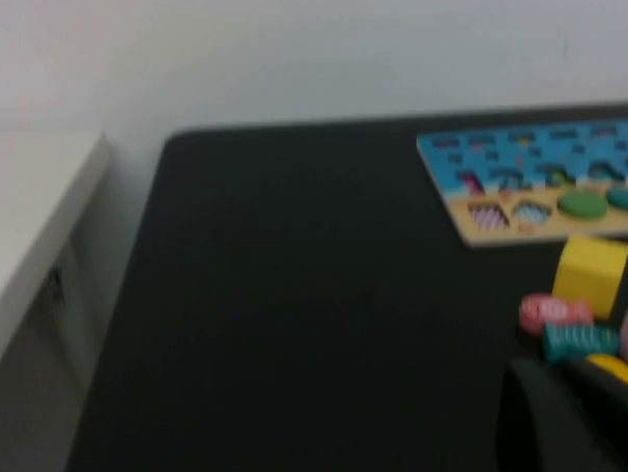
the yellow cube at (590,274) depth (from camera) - 394 mm
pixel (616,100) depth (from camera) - 704 mm
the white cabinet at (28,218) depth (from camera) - 534 mm
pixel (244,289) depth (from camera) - 442 mm
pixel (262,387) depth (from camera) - 364 mm
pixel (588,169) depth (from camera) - 571 mm
